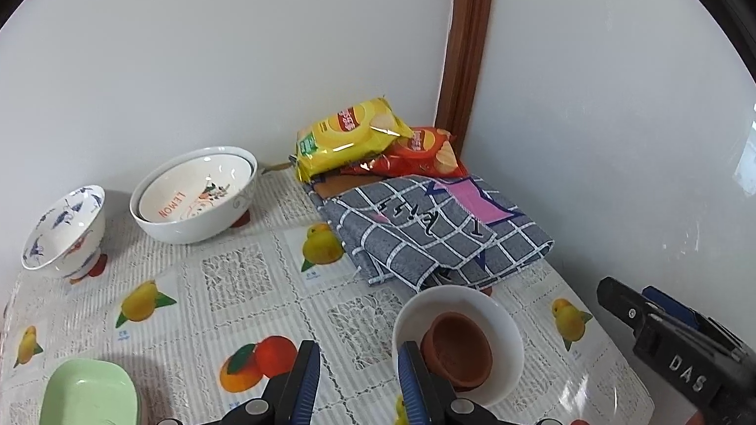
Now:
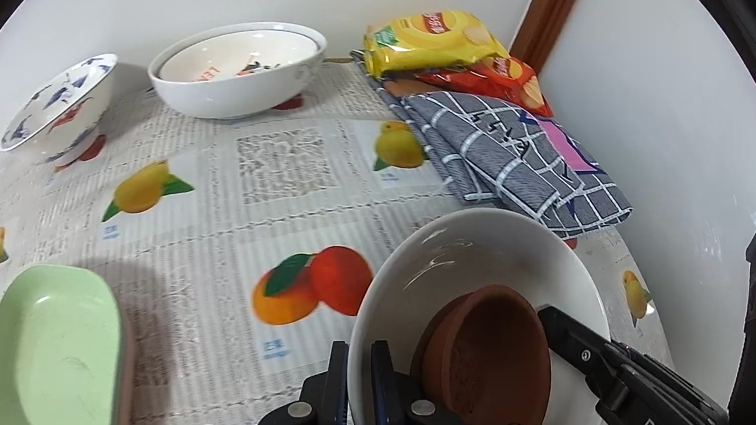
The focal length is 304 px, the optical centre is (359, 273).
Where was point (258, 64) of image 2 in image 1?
[213, 185]
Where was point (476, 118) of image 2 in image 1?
[382, 206]
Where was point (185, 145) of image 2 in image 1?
[167, 266]
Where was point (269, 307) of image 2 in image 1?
[231, 381]
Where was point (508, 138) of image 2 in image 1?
[413, 215]
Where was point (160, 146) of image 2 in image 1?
[149, 267]
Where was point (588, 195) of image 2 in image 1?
[502, 243]
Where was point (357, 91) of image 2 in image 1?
[292, 198]
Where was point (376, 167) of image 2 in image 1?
[303, 268]
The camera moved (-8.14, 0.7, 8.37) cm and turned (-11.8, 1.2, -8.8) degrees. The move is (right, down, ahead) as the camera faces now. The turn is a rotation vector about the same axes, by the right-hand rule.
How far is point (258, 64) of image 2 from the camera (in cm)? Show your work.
In image 1: (213, 185)
Lens distortion: too large to triangulate
Depth by eye ≈ 30.3 cm
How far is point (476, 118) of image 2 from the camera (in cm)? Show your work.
In image 1: (382, 206)
Lens distortion: too large to triangulate
Depth by eye ≈ 27.1 cm
